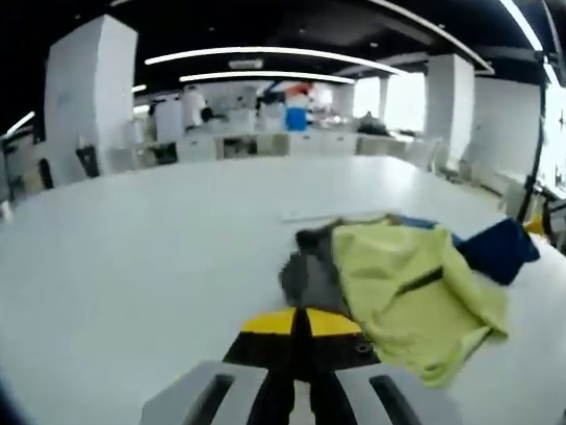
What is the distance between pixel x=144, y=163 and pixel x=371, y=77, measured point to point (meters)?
6.06 metres
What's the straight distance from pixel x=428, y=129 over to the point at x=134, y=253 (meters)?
4.91 metres
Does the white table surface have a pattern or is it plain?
It's plain white with no obvious pattern.
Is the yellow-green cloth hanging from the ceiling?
No, it's lying on the white tabletop.
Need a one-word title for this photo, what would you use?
Laundry
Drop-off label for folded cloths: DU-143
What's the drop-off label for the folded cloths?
The folded cloths go to DU-143.
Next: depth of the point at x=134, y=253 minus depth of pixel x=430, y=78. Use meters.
-2.83 metres
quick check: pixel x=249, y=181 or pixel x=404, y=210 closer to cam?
pixel x=404, y=210
